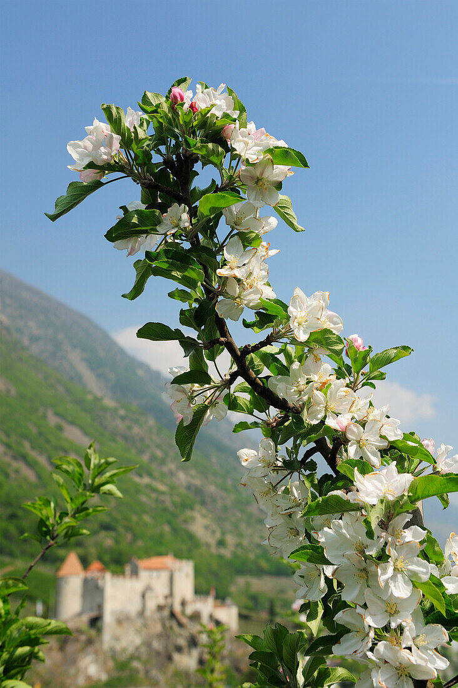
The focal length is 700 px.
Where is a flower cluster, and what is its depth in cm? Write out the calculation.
Location: (274, 496)
Edge pixels: (259, 443), (294, 549)
Span in the image = sqrt((294 - 259)^2 + (549 - 443)^2) = 112 px
Actual span ≈ 10.0 cm
Distance = focal length * actual span / span in the image = 700 * 10.0 / 112 = 62.5 cm
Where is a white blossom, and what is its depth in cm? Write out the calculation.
Location: (381, 483)
Edge pixels: (355, 483), (410, 483)
Span in the image = 410 - 355 = 55 px
Actual span ≈ 4.1 cm
Distance = focal length * actual span / span in the image = 700 * 4.1 / 55 = 52.2 cm
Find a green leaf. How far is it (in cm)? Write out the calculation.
Location: (165, 334)
Edge pixels: (140, 329), (198, 343)
Span in the image = sqrt((198 - 140)^2 + (343 - 329)^2) = 60 px
Actual span ≈ 5.3 cm
Distance = focal length * actual span / span in the image = 700 * 5.3 / 60 = 61.8 cm
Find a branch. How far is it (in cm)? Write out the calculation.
Location: (231, 344)
Edge pixels: (173, 162), (335, 473)
Span in the image = sqrt((335 - 173)^2 + (473 - 162)^2) = 351 px
Actual span ≈ 31.4 cm
Distance = focal length * actual span / span in the image = 700 * 31.4 / 351 = 62.6 cm
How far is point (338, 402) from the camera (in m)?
0.61
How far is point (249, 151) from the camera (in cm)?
59.9
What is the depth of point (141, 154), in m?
0.62
